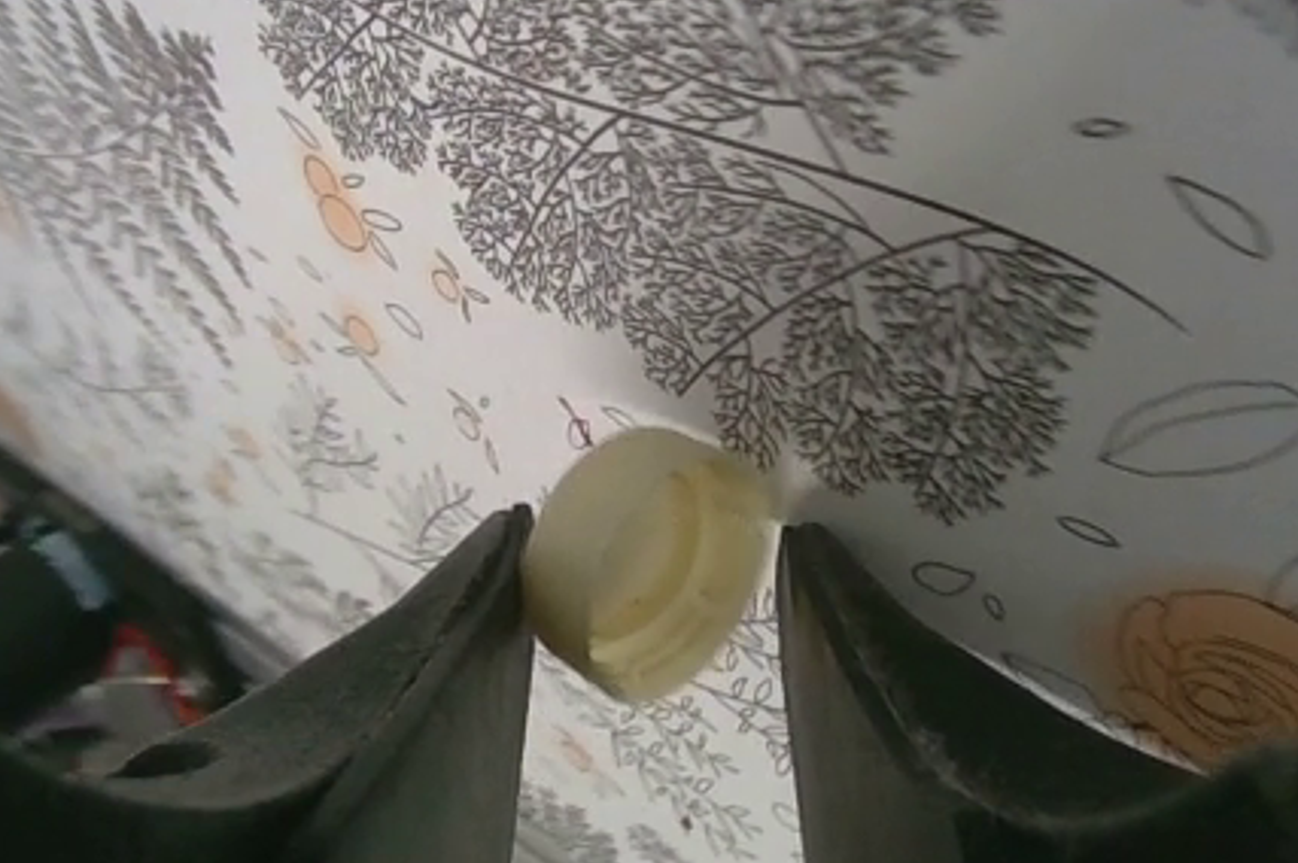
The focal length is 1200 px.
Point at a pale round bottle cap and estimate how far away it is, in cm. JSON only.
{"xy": [649, 542], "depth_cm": 14.0}
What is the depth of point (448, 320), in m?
0.18
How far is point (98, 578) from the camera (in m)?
0.45
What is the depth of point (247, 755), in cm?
7.4
